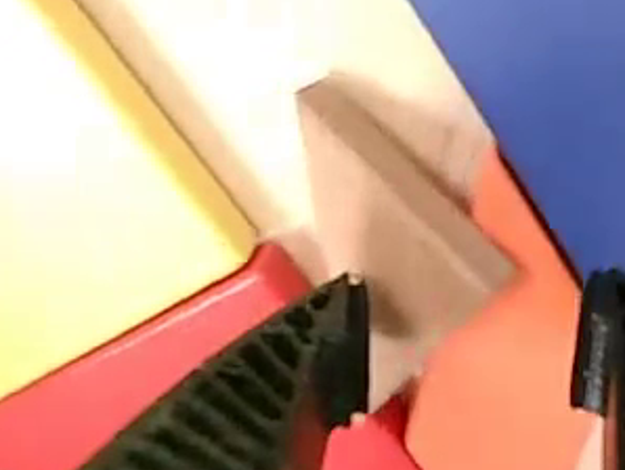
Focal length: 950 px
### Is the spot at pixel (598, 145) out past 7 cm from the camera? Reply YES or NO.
YES

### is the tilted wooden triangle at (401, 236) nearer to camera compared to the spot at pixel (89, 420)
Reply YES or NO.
YES

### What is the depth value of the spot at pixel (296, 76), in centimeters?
13.1

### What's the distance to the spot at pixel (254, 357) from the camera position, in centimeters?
11.7

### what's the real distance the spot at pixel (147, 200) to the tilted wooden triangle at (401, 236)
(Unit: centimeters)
3.7

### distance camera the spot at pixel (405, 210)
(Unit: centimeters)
12.8

